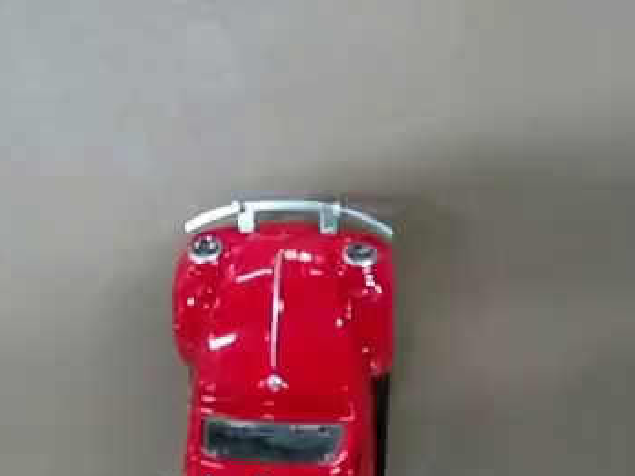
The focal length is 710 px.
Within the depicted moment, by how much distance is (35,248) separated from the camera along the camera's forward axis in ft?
0.60

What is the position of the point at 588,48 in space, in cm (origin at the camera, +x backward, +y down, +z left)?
(-16.6, -4.4, -6.3)

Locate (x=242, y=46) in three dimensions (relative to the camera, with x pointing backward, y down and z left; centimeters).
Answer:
(-17.3, -4.5, 1.8)

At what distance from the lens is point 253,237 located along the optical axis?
0.481 ft

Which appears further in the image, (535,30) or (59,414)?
(59,414)

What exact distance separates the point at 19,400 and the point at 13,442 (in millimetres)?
13

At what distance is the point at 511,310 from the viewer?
17.5 centimetres

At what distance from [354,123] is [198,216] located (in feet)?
0.15

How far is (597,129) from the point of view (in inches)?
6.62

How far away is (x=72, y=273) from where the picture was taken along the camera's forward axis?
0.601 feet

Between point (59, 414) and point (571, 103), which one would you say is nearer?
point (571, 103)

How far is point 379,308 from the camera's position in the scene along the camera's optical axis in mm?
143

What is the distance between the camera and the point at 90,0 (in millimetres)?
174

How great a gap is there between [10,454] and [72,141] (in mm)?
88

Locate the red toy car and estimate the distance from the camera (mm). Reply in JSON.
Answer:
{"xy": [282, 460], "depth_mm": 124}

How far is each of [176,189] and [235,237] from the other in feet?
0.12

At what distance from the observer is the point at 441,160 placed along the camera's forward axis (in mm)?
172
